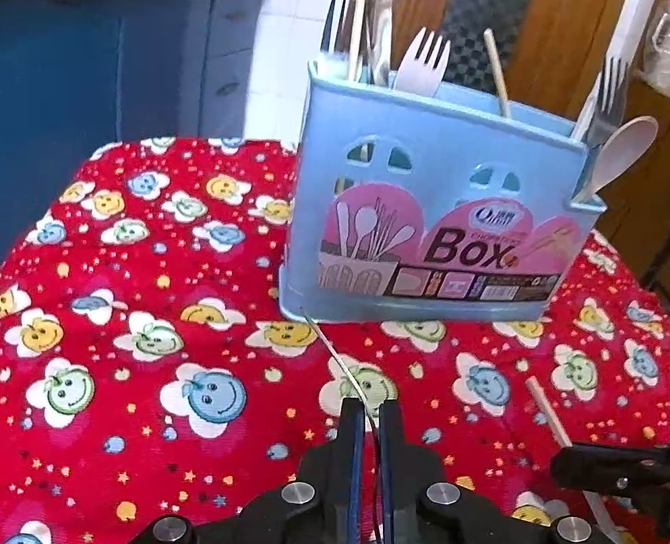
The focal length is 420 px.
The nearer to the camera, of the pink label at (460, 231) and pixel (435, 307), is the pink label at (460, 231).
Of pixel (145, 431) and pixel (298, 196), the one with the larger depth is pixel (298, 196).
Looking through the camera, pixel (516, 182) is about 0.195 meters away.
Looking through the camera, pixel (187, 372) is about 0.187 meters away.
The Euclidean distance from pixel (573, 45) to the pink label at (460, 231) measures 1.359 meters.
